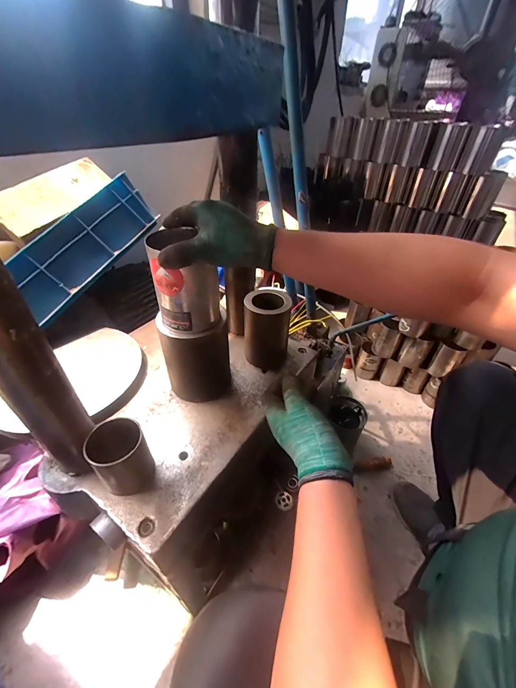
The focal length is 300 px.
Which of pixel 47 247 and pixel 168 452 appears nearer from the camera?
pixel 168 452

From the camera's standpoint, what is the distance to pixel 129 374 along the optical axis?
0.566 metres

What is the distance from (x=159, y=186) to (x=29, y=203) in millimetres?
513

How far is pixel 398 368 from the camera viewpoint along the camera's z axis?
1.086 metres

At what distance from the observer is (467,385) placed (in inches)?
20.04

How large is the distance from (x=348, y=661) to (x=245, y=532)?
576mm

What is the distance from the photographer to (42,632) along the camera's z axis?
60.9 cm

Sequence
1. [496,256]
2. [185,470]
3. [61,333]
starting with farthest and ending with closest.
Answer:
[61,333]
[185,470]
[496,256]

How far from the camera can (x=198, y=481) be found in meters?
0.424

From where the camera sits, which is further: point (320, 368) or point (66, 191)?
point (320, 368)

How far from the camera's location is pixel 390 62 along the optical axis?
6.538ft

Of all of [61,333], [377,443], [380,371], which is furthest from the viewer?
[380,371]

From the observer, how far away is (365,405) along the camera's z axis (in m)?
1.090

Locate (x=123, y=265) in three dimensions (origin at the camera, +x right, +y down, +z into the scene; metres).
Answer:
(-0.372, -0.217, 0.820)

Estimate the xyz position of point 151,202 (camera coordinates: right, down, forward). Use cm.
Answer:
(-37.3, -49.9, 104.2)

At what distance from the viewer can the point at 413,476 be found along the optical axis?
2.915 ft

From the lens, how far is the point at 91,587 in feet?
2.218

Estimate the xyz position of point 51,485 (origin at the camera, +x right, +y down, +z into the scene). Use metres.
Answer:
(-0.292, 0.200, 0.418)

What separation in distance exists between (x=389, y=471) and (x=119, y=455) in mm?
815

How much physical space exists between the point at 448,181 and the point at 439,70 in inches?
25.80

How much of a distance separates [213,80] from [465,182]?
1398mm

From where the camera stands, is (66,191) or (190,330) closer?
(190,330)

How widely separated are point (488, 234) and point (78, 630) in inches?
73.81
